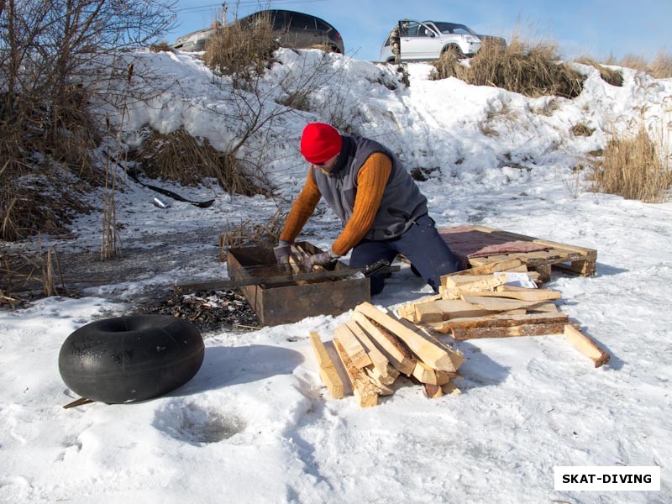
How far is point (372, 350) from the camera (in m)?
2.59
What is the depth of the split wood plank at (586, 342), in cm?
297.1
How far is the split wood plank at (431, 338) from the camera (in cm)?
273.6
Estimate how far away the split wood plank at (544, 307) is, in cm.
352.1
